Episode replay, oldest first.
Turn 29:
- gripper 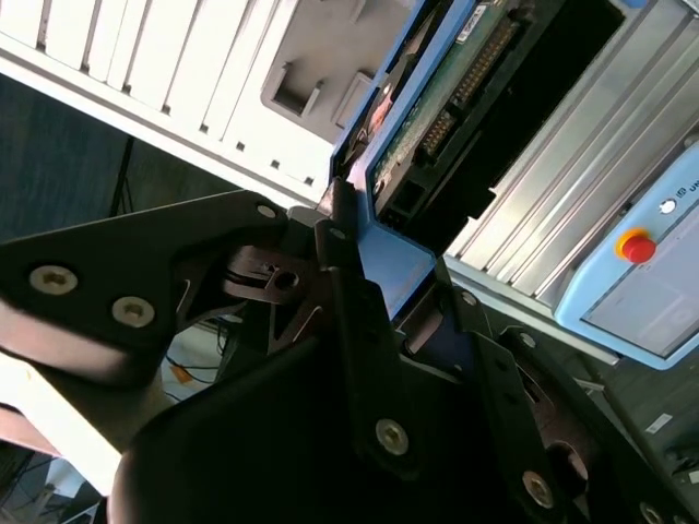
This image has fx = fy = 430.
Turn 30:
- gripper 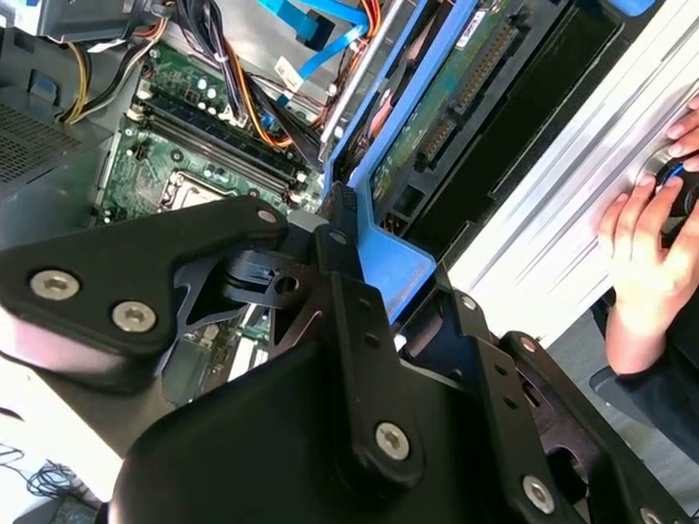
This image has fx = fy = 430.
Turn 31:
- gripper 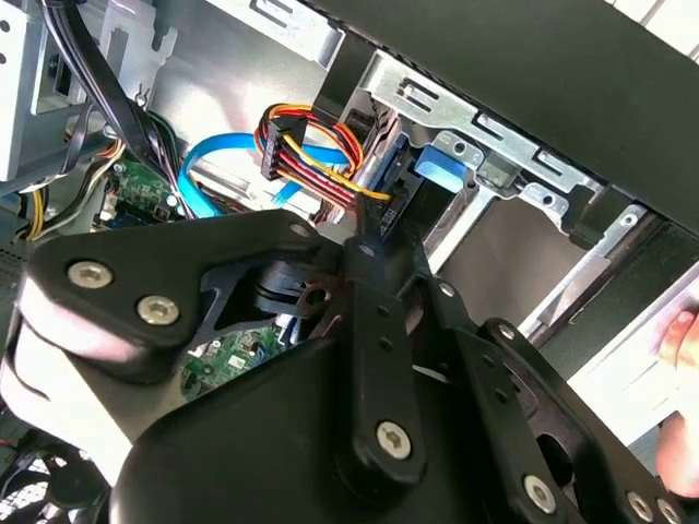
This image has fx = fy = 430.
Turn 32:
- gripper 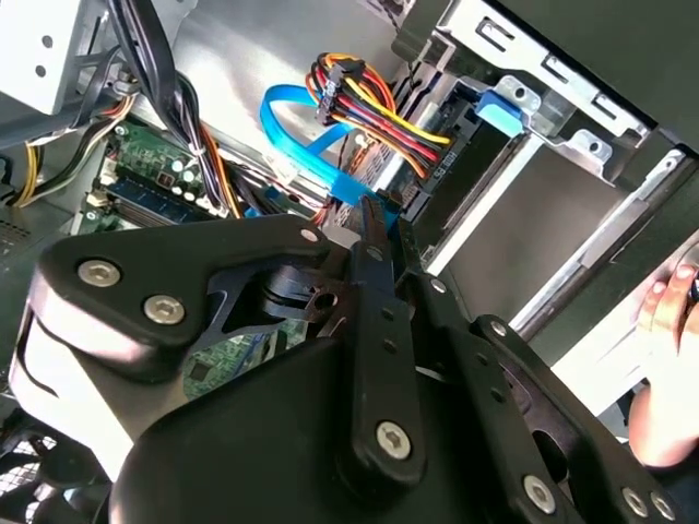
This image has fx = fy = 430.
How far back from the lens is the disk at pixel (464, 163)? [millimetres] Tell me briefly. Maybe 166mm.
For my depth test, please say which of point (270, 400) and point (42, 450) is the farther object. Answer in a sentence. The more distant is point (42, 450).
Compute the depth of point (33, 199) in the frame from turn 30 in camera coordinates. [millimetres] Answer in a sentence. Its depth is about 299mm.
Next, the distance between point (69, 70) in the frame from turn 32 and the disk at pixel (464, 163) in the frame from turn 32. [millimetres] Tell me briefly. Looks like 143mm.
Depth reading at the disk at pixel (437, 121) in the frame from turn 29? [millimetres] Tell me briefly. Roughly 128mm.
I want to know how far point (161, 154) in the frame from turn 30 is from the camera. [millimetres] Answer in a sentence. That's 388mm.
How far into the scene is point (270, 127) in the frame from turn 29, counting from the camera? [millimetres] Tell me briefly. 438mm, roughly.
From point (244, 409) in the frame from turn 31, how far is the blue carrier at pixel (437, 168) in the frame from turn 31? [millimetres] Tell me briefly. About 101mm.
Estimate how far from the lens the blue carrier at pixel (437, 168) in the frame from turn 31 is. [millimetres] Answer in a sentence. The depth is 140mm.
